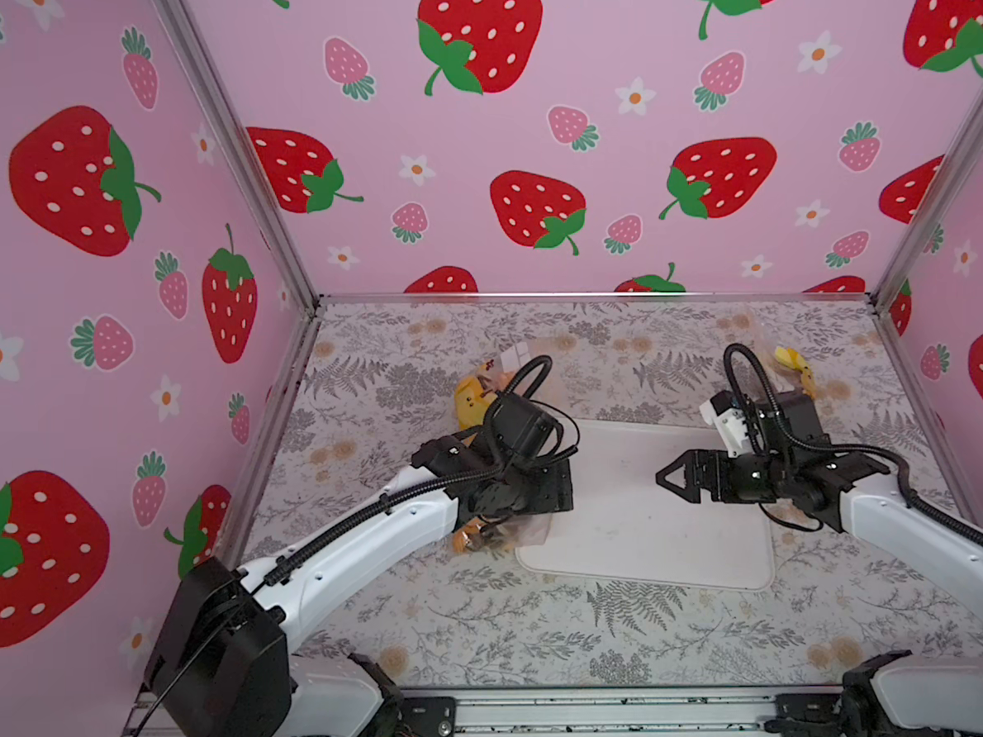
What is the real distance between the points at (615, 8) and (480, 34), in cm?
19.8
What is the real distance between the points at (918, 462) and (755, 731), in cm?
51.8
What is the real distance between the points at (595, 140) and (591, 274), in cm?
29.8
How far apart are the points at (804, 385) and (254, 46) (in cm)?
101.2
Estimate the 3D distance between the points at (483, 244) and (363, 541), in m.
0.782
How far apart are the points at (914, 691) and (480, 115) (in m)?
0.943
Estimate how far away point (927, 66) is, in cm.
91.9
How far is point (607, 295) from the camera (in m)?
1.272
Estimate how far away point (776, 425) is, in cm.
68.7
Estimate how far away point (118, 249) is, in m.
0.757
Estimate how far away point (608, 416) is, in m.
1.066
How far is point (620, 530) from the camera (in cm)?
92.2
